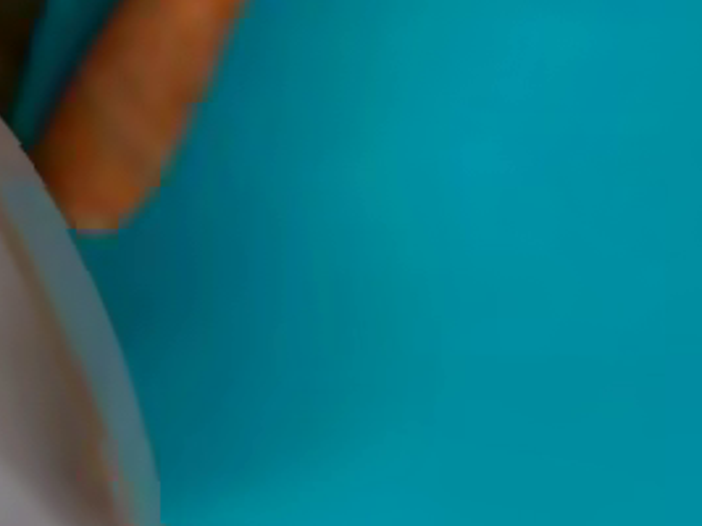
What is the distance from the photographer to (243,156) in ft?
0.68

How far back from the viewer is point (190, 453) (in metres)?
0.22

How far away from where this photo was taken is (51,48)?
18.7 centimetres

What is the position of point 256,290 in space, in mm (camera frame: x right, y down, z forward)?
(-24, 7, 216)

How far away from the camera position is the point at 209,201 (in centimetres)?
20.9

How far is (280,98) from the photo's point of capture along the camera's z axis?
206mm

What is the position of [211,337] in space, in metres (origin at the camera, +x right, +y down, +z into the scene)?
(-0.036, 0.019, 0.217)

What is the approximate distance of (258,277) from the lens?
0.21 meters

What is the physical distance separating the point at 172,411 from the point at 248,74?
8.8 cm

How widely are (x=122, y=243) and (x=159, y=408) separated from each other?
0.149 feet

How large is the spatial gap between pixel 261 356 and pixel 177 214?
0.140ft

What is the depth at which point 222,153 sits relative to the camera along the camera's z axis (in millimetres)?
207

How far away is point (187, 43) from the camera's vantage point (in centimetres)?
18.2

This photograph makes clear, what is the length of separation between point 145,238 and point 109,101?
0.137 feet

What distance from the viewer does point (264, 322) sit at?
0.22 m

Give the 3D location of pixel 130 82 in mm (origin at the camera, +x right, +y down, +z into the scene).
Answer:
(-47, -38, 179)
